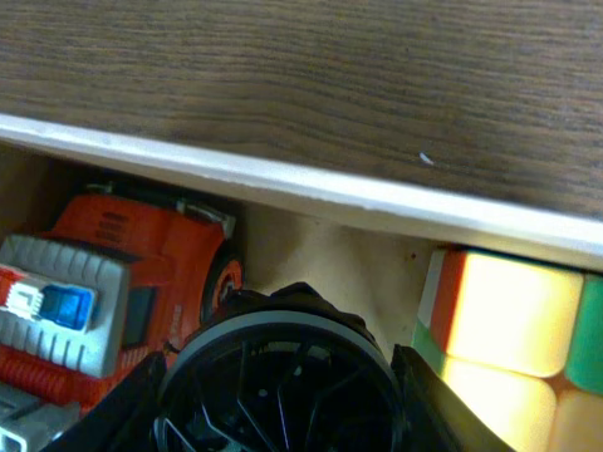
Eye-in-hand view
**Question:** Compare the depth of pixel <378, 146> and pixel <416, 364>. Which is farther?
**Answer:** Pixel <378, 146>.

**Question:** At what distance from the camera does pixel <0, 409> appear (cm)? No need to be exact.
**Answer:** ~9 cm.

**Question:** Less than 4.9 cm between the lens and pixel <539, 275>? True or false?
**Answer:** False.

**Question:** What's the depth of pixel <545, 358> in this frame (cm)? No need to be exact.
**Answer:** ~9 cm.

